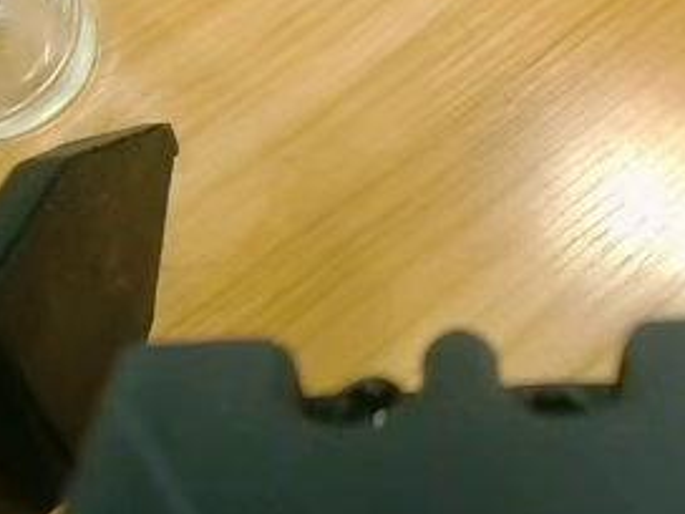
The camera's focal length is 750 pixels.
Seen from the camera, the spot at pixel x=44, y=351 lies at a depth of 4 in.
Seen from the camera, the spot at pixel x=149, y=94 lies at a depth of 9 in.
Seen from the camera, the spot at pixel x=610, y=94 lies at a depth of 9 in.
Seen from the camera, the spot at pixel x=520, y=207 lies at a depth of 9 in.
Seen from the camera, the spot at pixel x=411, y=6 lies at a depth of 9 in.
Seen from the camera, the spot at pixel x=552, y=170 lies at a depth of 9 in.
